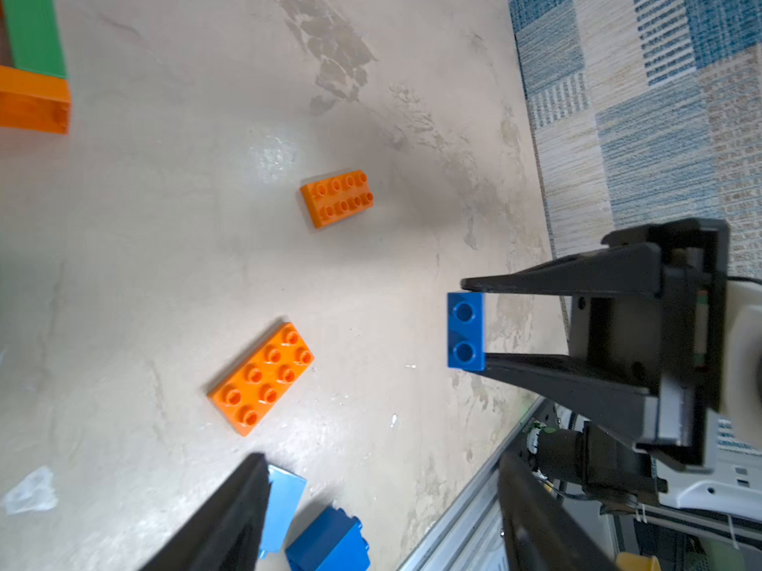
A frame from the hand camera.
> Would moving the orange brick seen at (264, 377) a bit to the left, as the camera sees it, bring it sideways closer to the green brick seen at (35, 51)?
yes
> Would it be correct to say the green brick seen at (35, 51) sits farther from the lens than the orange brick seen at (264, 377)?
no
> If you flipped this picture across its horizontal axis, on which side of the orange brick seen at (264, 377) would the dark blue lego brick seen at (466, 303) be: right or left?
right
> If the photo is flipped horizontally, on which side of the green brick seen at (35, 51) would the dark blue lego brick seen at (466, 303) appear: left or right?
left
